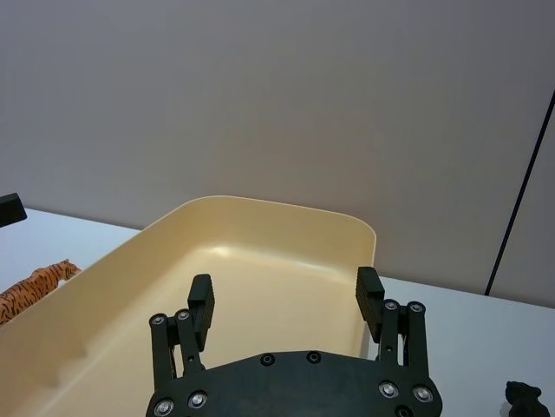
Q: Would you say the surface at (398, 26) sits under 15 cm away from the camera? True or false?
A: false
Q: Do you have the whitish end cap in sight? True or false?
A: false
